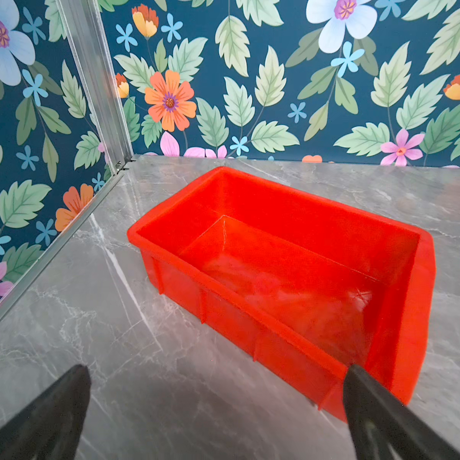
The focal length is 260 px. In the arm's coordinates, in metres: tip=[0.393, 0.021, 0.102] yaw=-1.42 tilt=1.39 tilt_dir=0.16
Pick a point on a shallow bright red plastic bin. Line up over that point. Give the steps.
Shallow bright red plastic bin: at (307, 276)
Spot straight below the gripper: (230, 451)
Offset right in the picture ≈ 0.073 m
Offset up in the picture ≈ 0.118 m
Picture right, in the arm's axes = (cos(yaw), sin(yaw)) = (cos(-1.42), sin(-1.42)) = (0.150, -0.989)
Picture up, in the arm's axes = (-sin(yaw), cos(yaw)) = (0.989, 0.150)
Move = offset right × picture right + offset up × picture up = 0.073 × (0.150, -0.989) + 0.118 × (0.989, 0.150) = (0.128, -0.054) m
New position = tip + move = (0.393, 0.021) + (0.128, -0.054) = (0.521, -0.033) m
Distance to move = √(0.128² + (-0.054)²) = 0.139 m
Already lined up (within 0.02 m)? 0.139 ≥ 0.02, so no
